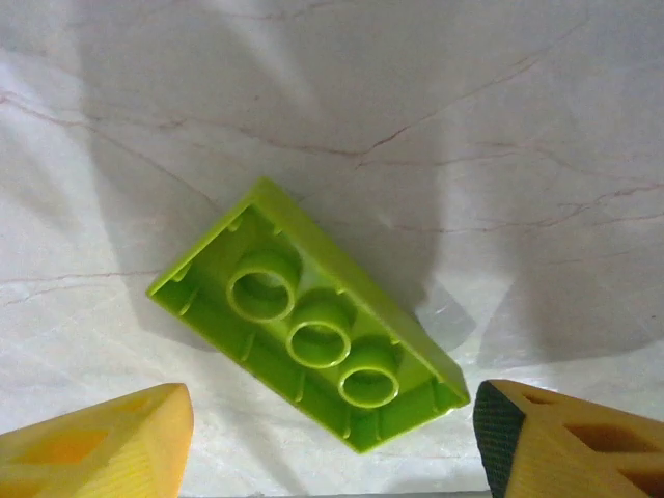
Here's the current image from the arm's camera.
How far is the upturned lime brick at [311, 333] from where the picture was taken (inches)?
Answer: 3in
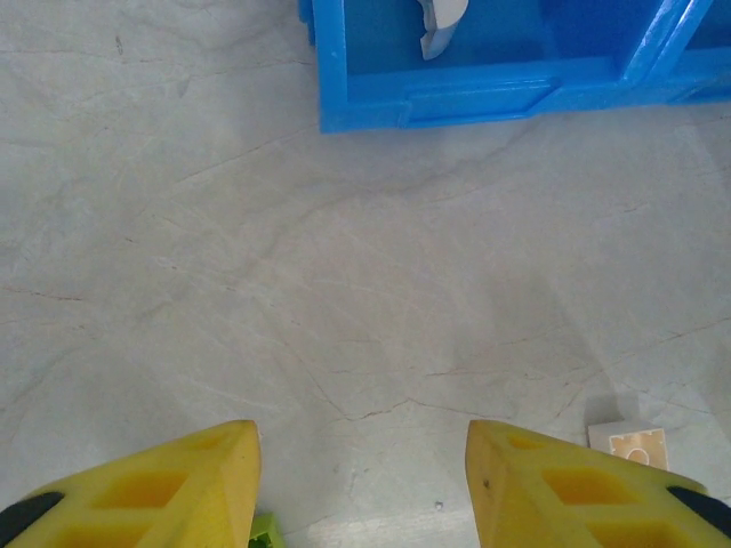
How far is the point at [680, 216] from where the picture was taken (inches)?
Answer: 11in
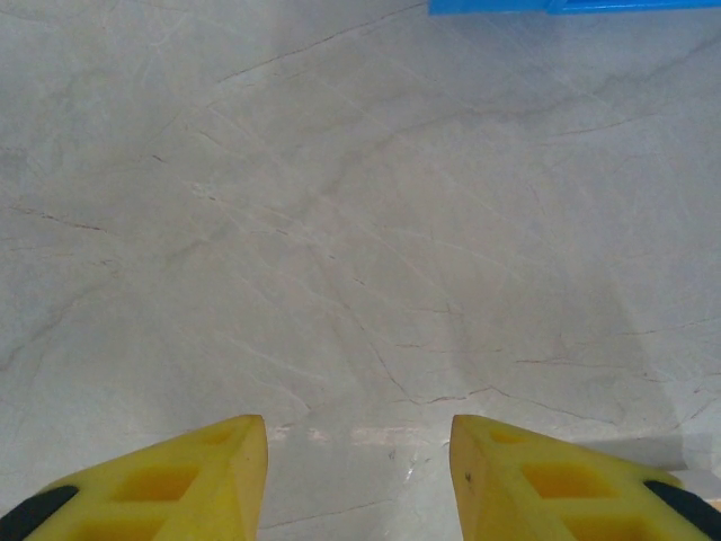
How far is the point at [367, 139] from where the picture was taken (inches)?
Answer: 7in
